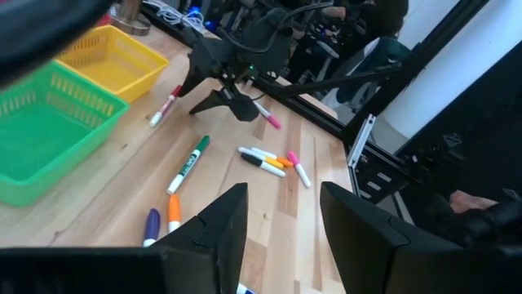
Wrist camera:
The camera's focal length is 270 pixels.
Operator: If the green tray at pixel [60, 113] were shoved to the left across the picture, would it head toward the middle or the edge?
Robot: The edge
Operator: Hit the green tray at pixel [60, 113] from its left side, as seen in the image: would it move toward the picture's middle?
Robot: Yes
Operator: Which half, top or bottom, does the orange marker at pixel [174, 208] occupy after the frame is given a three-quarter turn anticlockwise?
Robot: Top
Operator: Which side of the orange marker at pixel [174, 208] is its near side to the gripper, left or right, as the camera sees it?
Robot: Right
